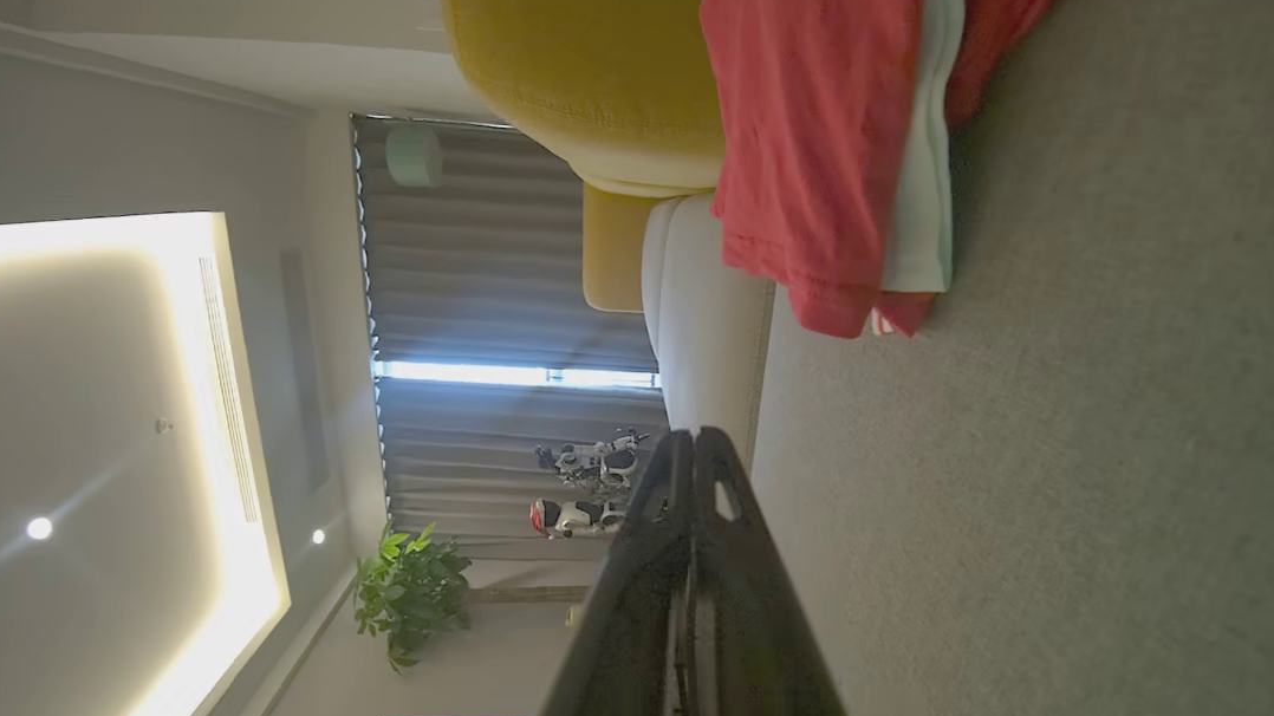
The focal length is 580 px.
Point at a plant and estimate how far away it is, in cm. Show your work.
Pixel: (411, 583)
Edges: (411, 665), (413, 538)
Apparent span = sqrt((413 - 411)^2 + (665 - 538)^2) = 127 px
Real span: about 72.7 cm
Distance = focal length * real span / apparent span = 580 * 72.7 / 127 = 332.0 cm
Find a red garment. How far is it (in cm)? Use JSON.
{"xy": [811, 10], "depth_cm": 17.2}
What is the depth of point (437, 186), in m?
3.569
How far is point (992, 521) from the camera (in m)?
0.175
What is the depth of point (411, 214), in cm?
360.7
